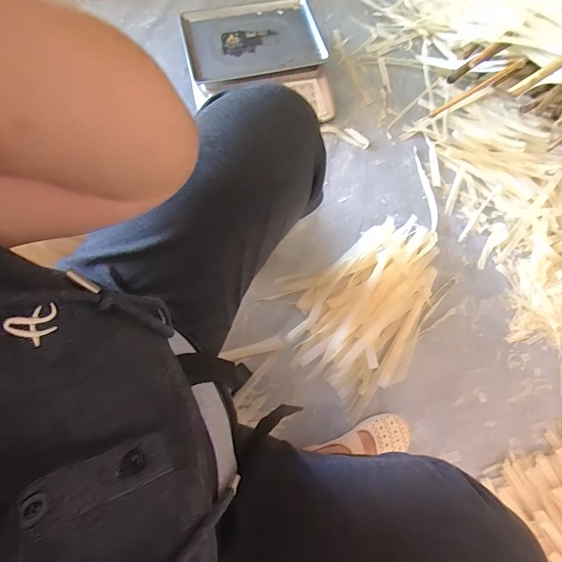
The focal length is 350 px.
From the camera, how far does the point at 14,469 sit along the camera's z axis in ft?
0.581

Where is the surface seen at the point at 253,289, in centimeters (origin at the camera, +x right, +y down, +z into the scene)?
(-5.6, 1.6, 78.2)

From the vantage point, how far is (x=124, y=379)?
8.64 inches

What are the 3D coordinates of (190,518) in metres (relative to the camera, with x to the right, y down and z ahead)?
(-0.048, 0.129, 0.211)

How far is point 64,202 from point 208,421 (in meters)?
0.235

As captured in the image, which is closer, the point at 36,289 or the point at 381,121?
the point at 36,289

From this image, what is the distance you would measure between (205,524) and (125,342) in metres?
0.111

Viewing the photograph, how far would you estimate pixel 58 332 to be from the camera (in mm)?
197

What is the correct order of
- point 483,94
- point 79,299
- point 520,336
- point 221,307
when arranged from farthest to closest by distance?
point 483,94
point 520,336
point 221,307
point 79,299

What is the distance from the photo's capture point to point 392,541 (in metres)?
0.274

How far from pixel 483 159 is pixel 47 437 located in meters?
0.993

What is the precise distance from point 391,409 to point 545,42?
0.872 meters

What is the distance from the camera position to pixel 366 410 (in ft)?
2.347

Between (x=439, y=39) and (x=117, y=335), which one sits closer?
(x=117, y=335)

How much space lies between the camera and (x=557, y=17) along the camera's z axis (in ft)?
2.247

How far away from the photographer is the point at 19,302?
174 millimetres

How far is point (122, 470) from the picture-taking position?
0.668 ft

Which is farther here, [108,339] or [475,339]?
[475,339]

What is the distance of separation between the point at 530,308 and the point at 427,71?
70.6 centimetres

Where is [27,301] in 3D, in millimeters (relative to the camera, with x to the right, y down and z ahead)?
(-117, 8, 177)

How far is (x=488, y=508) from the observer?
11.19 inches

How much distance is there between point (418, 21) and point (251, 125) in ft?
3.244

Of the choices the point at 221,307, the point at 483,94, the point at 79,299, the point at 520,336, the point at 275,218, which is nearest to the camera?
the point at 79,299
